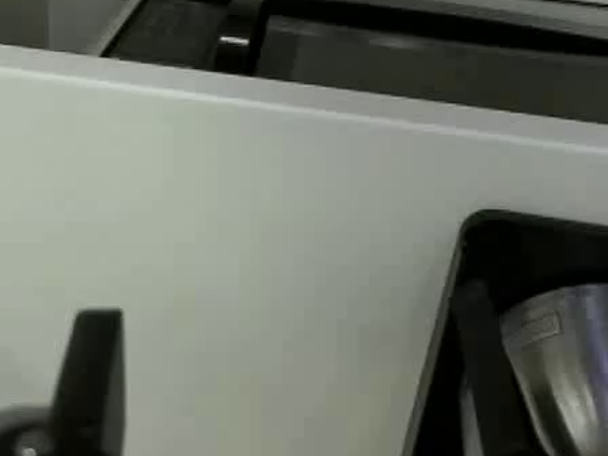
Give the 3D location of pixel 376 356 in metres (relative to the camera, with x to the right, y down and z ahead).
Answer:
(0.049, 0.089, 0.699)

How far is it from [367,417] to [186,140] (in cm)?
25.2

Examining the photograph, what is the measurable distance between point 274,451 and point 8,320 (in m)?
0.222

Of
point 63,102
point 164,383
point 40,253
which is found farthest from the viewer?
point 164,383

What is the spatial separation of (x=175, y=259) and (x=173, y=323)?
0.055 meters

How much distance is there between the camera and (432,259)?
654mm

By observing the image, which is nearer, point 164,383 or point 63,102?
point 63,102

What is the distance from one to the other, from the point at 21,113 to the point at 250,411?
278 mm

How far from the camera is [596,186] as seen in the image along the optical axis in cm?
62.0

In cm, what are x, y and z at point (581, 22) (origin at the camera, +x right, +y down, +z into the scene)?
(26.4, -19.8, 99.5)

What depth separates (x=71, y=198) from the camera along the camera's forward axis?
0.642 m

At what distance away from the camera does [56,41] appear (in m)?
1.056

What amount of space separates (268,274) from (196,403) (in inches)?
5.13

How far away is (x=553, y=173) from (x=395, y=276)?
119 millimetres

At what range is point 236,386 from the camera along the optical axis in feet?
2.368

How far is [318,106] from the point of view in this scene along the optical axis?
0.608 metres

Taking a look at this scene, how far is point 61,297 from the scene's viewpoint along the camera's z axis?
68.8 centimetres

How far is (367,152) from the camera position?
616 mm

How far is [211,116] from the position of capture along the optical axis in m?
0.606

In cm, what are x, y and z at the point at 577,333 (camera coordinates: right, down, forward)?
(16.4, 6.4, 62.3)

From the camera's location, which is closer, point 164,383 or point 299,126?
point 299,126

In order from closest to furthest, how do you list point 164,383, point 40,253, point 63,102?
point 63,102, point 40,253, point 164,383
